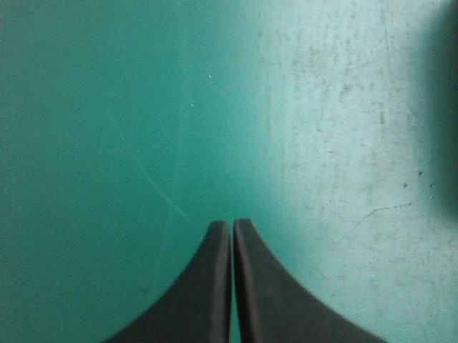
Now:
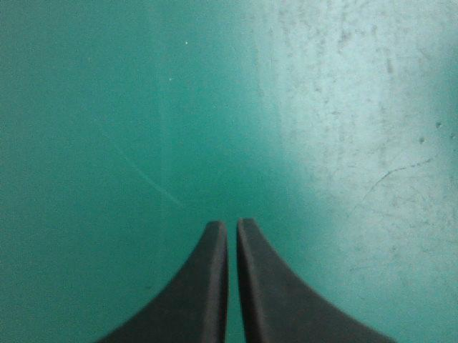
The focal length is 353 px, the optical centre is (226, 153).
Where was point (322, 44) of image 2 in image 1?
[327, 92]
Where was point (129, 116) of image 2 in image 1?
[150, 131]
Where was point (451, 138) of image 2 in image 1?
[431, 186]
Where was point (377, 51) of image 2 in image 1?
[373, 104]
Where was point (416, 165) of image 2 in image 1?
[398, 206]
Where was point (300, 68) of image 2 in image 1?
[306, 110]
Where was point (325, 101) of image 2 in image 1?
[324, 141]
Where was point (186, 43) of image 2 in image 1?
[209, 75]
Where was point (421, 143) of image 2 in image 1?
[404, 187]
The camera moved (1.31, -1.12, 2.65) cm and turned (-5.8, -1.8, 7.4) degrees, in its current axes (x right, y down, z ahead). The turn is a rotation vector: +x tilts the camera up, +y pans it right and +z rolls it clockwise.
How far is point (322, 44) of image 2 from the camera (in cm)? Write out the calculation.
Same point in image 1: (327, 92)
Lens distortion: small
Without the rotation = (327, 92) rotated by (5.8, 1.8, -7.4) degrees = (330, 40)
Parallax in x = 330 − 322 = 8 px, too small to triangulate
Depth by eye ≈ 22.4 cm
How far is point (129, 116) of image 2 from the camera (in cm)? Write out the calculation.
Same point in image 1: (150, 131)
Lens distortion: small
Without the rotation = (150, 131) rotated by (5.8, 1.8, -7.4) degrees = (156, 104)
Parallax in x = 156 − 129 = 27 px
Pixels from centre = 156 − 226 = -70 px
Depth = (focal length × move right − pixels from centre × move ahead) / parallax = (353 × 1.31 − (-70) × 2.65) / 27 = (462.43 − (-185.5)) / 27 = 647.93 / 27 = 24.0 cm
